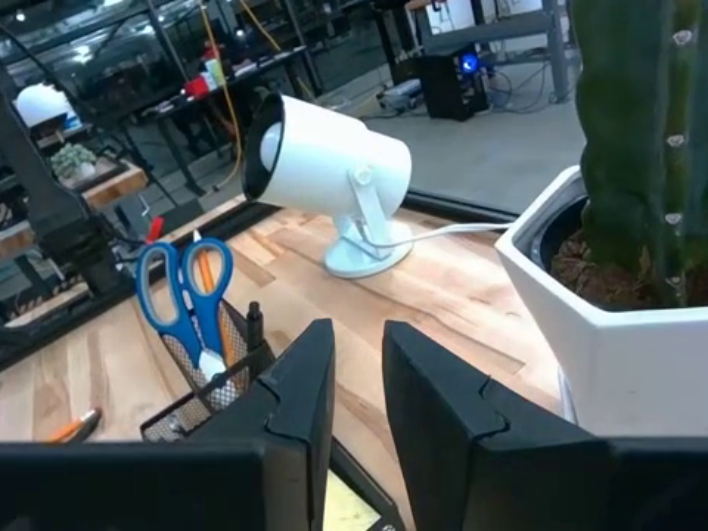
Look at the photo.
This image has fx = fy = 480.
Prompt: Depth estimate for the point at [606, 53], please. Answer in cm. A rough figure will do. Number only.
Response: 17

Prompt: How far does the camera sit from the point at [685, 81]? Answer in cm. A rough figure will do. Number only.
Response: 15

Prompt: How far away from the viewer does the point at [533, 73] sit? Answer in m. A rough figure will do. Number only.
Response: 3.66

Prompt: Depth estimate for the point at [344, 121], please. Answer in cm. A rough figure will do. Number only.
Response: 46

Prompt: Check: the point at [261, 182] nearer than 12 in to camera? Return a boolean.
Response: False

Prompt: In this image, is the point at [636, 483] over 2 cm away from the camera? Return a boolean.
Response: True

